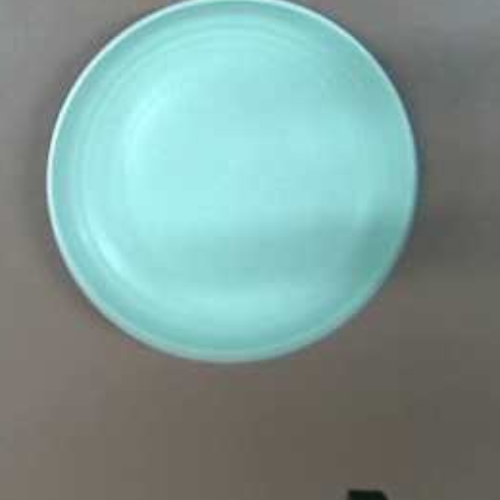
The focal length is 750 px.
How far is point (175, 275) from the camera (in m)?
0.429
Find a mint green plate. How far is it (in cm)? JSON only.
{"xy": [233, 150], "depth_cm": 41.3}
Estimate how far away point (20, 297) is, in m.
0.435
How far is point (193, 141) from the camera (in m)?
0.411
